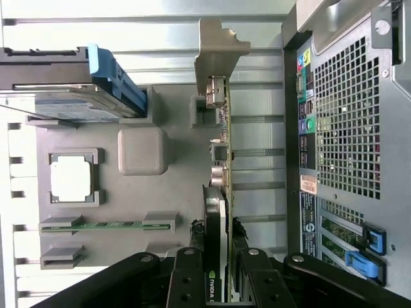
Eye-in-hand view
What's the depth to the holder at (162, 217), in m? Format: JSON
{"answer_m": 0.286}
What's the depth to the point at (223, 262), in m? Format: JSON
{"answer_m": 0.134}
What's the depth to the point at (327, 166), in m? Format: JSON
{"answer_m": 0.229}
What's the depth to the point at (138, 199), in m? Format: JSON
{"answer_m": 0.298}
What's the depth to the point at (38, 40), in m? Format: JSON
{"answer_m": 0.301}
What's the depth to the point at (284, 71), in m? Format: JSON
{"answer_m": 0.289}
